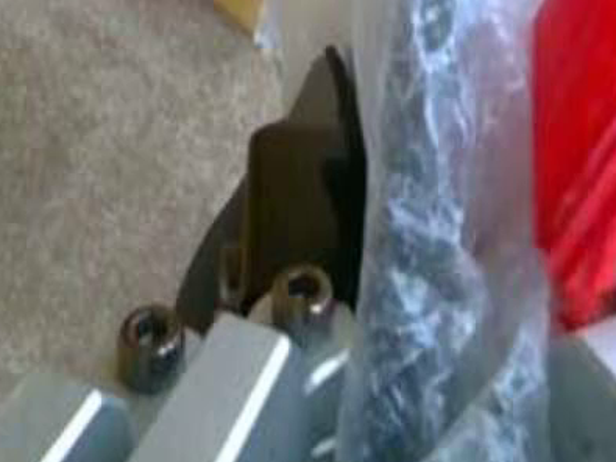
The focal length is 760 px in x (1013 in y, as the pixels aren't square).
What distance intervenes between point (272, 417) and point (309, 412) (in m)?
0.013

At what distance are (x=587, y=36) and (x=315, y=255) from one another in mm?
45

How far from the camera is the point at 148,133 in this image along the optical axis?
1.516 feet

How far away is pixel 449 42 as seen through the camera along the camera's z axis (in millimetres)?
103

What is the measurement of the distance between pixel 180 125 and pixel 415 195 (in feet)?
1.253

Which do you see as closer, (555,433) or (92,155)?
(555,433)

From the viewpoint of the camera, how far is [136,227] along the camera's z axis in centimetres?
43.9

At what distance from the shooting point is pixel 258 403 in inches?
3.29

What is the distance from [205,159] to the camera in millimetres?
466

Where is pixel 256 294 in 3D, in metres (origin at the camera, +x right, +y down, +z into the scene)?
(-0.008, 0.007, 0.110)

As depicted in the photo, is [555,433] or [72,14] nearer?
[555,433]

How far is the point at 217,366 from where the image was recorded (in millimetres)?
88

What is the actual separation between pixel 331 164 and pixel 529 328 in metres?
0.035

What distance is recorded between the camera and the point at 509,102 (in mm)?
105

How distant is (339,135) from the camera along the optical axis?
12.2cm

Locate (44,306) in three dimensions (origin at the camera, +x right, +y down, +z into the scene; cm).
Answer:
(-14.2, 3.0, 41.1)
